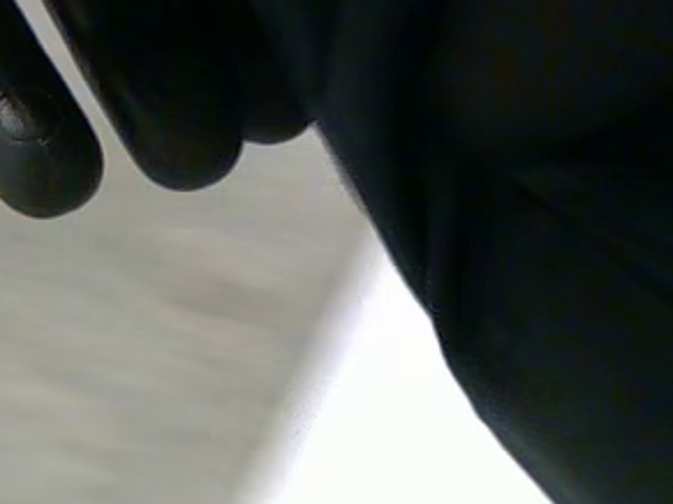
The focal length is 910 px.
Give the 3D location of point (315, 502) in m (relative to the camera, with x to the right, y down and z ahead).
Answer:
(-0.015, 0.171, 0.633)

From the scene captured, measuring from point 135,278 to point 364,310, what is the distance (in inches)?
7.16

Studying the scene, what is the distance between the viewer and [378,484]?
0.604m

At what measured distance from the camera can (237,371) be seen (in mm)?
691

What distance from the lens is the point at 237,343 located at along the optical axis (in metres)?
0.693

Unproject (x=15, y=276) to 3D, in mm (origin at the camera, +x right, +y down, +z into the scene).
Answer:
(-221, 16, 615)

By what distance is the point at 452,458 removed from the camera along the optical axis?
57.5cm

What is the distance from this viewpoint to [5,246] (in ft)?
2.011

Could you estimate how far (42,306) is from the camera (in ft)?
2.039

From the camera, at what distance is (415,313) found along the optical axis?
2.234 feet

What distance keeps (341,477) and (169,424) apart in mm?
130

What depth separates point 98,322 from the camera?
2.100ft

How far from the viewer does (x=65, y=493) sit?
617 millimetres

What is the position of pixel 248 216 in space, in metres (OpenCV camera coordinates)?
(-0.069, -0.029, 0.709)
